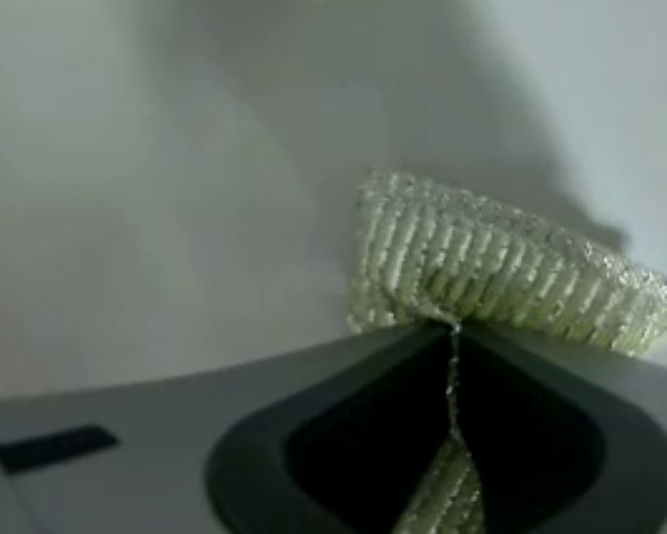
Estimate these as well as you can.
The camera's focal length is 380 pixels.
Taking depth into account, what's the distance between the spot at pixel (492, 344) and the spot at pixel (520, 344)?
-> 0.3 inches
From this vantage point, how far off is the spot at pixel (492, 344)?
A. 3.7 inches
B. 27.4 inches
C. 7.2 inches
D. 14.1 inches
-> A
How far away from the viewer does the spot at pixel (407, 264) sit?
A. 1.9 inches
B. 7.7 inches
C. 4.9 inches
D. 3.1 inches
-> C
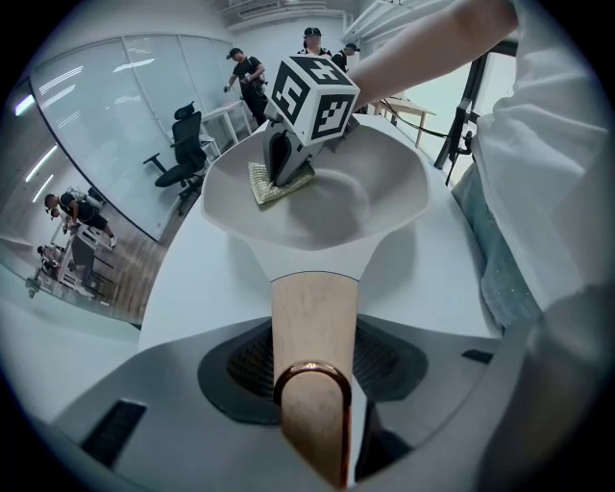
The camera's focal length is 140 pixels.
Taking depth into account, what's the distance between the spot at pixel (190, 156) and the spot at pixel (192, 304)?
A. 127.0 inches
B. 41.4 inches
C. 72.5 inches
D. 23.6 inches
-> C
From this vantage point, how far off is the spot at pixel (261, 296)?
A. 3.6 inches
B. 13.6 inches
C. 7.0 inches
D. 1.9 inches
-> C
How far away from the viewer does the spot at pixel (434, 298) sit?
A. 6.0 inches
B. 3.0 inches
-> A
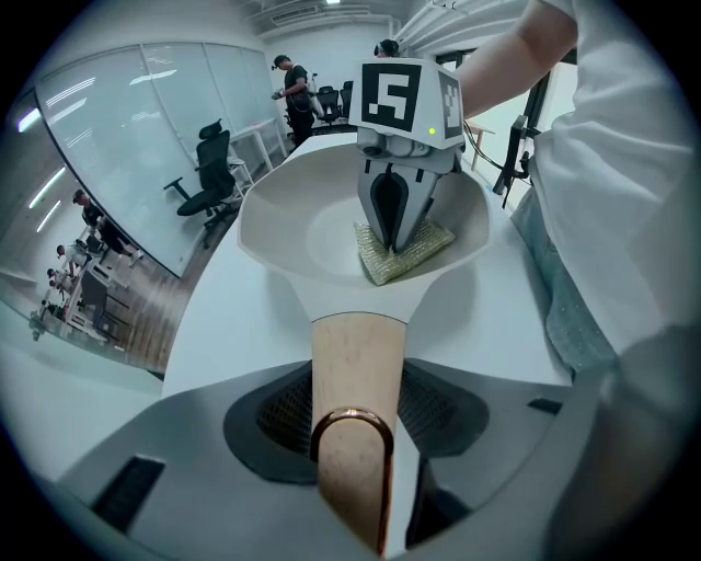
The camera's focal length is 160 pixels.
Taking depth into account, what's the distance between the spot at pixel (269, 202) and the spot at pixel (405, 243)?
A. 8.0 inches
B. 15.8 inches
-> A
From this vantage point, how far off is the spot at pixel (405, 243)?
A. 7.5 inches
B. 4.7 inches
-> A
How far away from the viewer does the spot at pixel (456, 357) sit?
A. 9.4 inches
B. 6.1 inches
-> B
